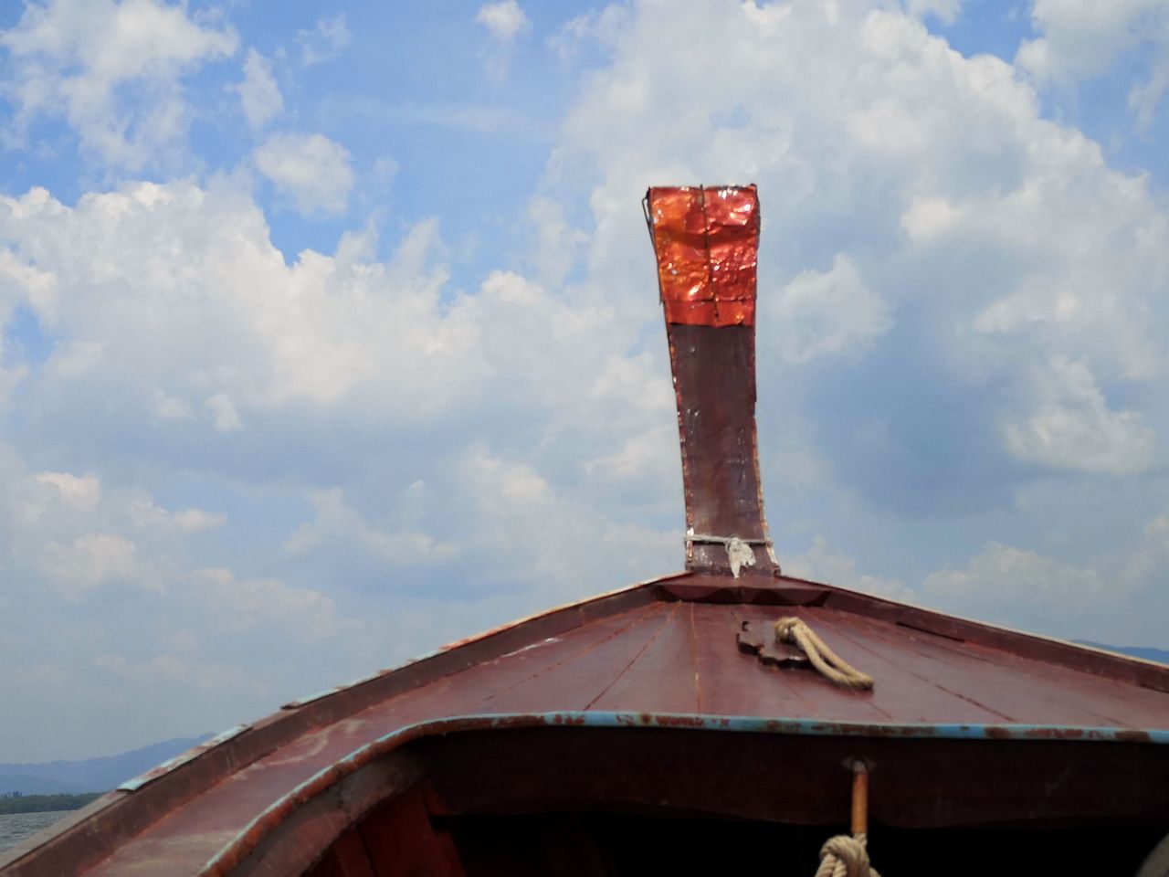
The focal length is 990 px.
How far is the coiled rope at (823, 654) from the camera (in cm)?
249.2
